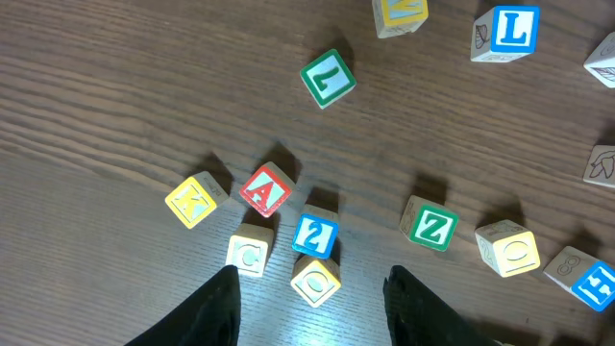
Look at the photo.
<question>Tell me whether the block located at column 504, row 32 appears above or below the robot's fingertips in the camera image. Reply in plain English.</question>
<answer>The block located at column 504, row 32 appears above the robot's fingertips in the camera image.</answer>
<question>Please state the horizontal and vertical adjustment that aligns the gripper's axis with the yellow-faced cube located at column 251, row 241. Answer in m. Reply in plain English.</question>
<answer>To center the yellow-faced cube located at column 251, row 241 on the tool axis, the gripper moves 0.044 m to the left and 0.078 m down.</answer>
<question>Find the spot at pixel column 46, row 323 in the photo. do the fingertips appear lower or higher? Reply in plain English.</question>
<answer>In the photo, the fingertips appear higher than the spot at pixel column 46, row 323.</answer>
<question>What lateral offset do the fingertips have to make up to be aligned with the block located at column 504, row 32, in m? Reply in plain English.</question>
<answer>The sideways correction needed to align the end effector with the block located at column 504, row 32 is 0.132 m to the right.</answer>
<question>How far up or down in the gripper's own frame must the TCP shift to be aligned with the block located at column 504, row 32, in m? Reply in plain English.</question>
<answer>The up/down move of the end effector in its own frame that lines it up with the block located at column 504, row 32 is 0.066 m up.</answer>
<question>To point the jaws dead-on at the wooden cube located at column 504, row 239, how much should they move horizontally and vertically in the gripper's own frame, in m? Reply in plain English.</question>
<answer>To line the gripper up with the wooden cube located at column 504, row 239 in its own frame, it should move 0.144 m to the right and 0.072 m down.</answer>
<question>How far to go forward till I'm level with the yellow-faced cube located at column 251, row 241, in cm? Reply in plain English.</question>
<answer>For the fingertips to be even with the yellow-faced cube located at column 251, row 241, the arm must advance 11.8 cm.</answer>
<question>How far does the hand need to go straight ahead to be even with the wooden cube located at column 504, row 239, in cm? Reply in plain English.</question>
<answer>In the gripper's forward direction, the gap from the tips to the wooden cube located at column 504, row 239 measures 11.3 cm.</answer>
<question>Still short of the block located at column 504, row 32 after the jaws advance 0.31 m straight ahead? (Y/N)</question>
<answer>N</answer>
